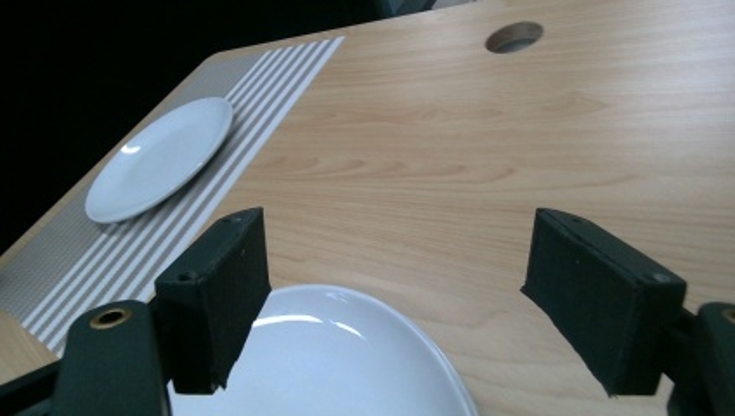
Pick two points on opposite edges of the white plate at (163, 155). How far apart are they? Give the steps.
Actual span: about 19.8 cm
Opposite edges: (92, 217), (226, 102)
Span in the image = sqrt((226 - 92)^2 + (217 - 102)^2) = 177 px
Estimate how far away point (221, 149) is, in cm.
42.3
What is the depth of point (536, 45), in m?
0.316
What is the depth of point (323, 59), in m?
0.470
